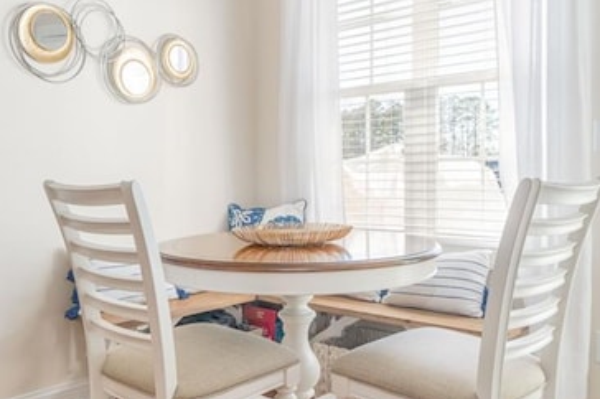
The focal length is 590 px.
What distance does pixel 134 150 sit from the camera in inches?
112

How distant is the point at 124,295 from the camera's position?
2.48m

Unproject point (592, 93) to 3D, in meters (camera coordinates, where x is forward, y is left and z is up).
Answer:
(2.24, -1.11, 0.41)

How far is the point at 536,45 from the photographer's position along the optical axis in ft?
7.28

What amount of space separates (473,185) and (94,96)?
5.82 feet

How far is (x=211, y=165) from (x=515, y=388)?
82.9 inches

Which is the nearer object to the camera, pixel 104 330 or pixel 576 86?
pixel 104 330

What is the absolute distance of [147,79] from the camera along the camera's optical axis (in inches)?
112

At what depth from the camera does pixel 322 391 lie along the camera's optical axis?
2.61m

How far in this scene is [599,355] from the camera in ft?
7.53

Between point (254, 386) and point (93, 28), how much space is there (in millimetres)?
1838

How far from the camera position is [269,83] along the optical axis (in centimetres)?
342

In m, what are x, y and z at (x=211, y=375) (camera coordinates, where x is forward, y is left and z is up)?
(1.54, 0.23, -0.45)

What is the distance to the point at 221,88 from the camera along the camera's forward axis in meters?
3.28

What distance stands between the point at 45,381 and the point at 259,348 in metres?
1.32

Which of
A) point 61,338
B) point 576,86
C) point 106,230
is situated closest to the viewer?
point 106,230

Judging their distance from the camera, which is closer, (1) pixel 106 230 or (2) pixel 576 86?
(1) pixel 106 230

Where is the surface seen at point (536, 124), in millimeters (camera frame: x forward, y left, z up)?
(2234, -899, 288)

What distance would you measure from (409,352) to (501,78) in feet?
4.19

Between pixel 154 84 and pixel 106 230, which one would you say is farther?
pixel 154 84

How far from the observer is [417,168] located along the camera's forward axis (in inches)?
111

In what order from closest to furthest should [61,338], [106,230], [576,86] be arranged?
[106,230], [576,86], [61,338]

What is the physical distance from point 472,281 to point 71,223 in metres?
1.52
